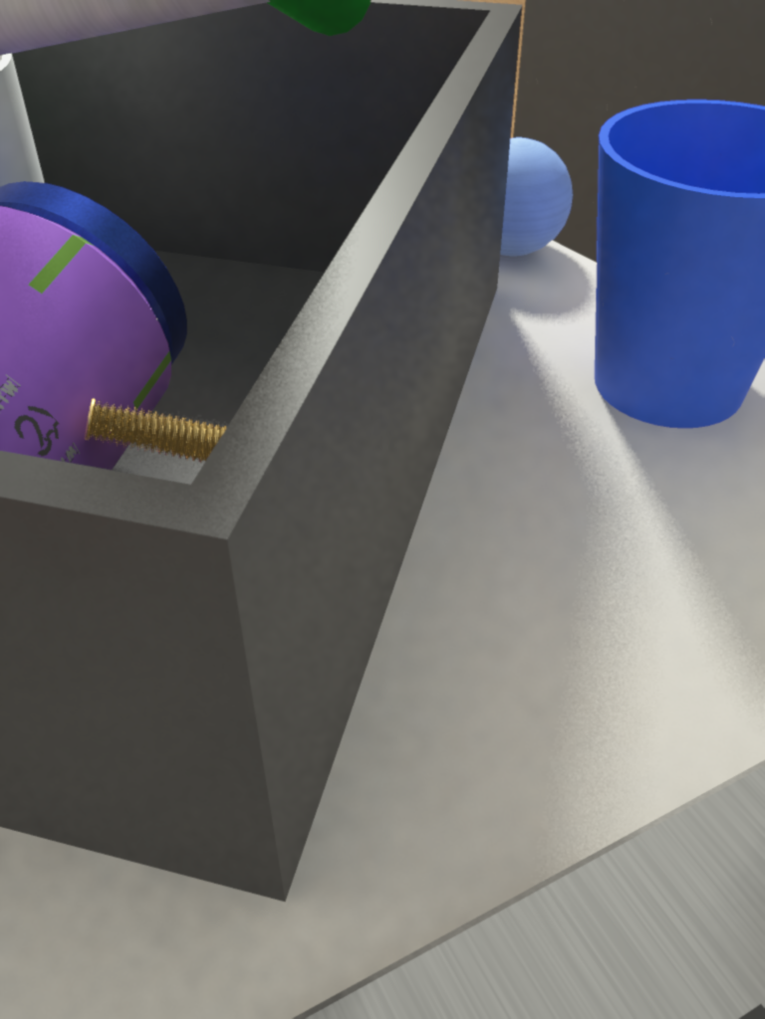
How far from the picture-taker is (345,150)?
40.0 centimetres

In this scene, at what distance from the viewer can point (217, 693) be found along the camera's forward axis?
0.556 ft

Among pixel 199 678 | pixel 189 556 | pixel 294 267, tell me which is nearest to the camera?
pixel 189 556

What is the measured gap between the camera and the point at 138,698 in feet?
0.583

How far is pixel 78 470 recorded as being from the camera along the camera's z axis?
6.02 inches

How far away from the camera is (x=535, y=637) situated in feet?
0.923

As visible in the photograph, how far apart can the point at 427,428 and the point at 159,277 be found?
0.318ft

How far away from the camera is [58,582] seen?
6.28 inches

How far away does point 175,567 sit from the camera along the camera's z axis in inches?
5.85

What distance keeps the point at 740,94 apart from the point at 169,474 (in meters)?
0.627

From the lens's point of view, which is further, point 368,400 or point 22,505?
point 368,400

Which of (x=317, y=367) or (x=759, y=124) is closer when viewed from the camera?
(x=317, y=367)

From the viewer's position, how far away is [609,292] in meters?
0.337

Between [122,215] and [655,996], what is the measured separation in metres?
0.396

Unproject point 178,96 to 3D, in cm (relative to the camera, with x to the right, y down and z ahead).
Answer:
(-8.8, -17.8, 40.3)

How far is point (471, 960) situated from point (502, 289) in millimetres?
311

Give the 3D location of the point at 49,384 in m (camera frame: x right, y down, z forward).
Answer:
(-0.089, -0.033, 0.250)
